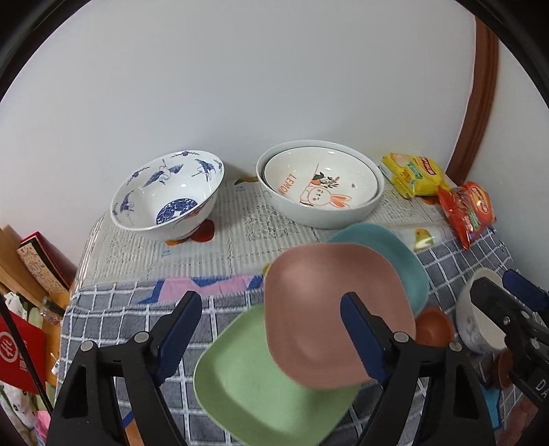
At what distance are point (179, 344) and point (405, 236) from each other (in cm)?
33.2

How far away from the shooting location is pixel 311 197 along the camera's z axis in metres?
0.337

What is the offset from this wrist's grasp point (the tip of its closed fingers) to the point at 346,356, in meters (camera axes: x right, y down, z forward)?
(0.068, 0.072, 0.031)

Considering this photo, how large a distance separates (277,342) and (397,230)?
262mm

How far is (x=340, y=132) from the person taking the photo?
0.371 metres

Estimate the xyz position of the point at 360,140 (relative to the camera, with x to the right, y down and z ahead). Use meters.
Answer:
(0.189, -0.211, 0.389)

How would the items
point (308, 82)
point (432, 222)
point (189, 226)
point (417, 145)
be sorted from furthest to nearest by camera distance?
point (417, 145) > point (432, 222) > point (308, 82) > point (189, 226)

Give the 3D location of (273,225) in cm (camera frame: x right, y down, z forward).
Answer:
(0.3, -2.0, 31.8)

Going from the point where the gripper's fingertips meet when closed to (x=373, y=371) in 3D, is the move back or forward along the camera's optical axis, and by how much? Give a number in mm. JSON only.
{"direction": "back", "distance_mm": 67}

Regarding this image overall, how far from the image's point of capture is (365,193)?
0.310 metres

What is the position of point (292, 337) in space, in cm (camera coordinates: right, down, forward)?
(1.9, 8.9, 17.6)

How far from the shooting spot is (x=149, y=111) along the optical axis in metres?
0.264

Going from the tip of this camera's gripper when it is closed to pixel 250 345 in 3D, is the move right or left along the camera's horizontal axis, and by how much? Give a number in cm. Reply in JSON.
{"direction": "left", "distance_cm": 2.2}

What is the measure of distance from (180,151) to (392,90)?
443 millimetres

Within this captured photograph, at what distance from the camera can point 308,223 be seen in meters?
0.276

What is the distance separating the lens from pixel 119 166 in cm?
31.4

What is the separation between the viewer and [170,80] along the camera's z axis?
0.236 m

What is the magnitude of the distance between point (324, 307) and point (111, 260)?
1.098 feet

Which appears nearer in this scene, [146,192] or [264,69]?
[264,69]

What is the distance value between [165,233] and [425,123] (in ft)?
1.980

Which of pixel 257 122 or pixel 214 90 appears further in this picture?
pixel 257 122

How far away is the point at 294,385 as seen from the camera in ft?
0.582

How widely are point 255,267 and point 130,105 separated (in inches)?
13.47

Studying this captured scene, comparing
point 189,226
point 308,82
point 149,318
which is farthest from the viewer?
point 308,82

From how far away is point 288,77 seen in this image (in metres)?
0.276

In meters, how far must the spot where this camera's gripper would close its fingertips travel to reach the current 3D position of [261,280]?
0.119

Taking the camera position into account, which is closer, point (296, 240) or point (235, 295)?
point (235, 295)
